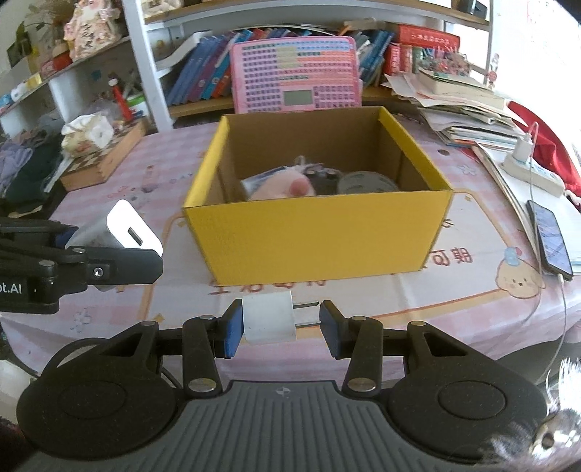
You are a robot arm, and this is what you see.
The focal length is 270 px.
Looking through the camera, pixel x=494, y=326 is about 22.4 centimetres away.
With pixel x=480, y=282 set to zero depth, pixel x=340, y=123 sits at 10.1 centimetres.
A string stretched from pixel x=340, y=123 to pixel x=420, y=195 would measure 21.0 centimetres.
